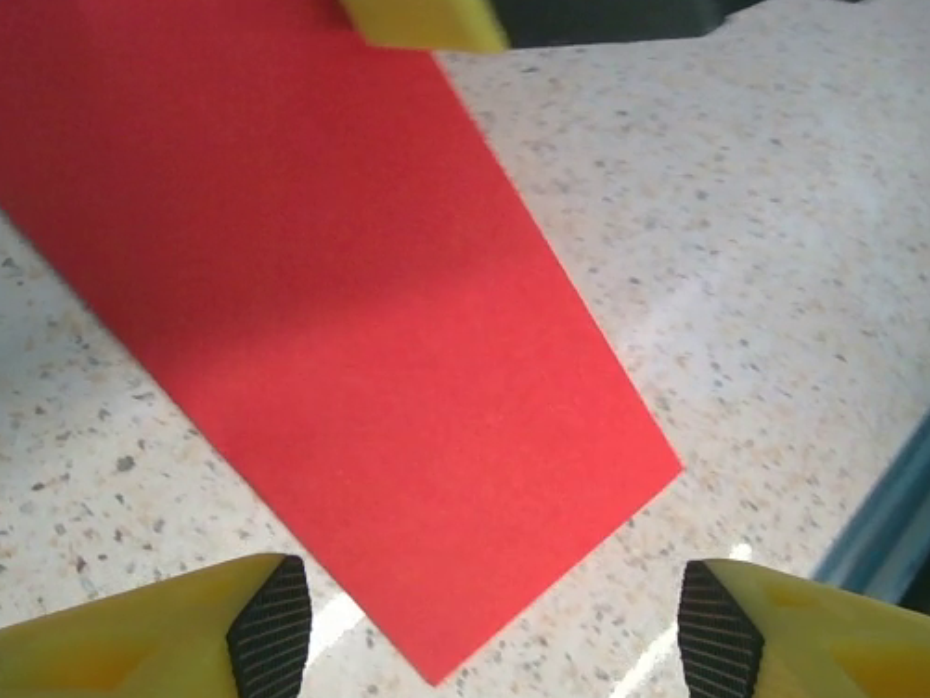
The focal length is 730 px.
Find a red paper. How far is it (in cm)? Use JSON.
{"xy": [271, 197], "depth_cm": 18.2}
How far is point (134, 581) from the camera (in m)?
0.163
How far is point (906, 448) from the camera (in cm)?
32.5
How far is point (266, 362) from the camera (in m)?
0.180
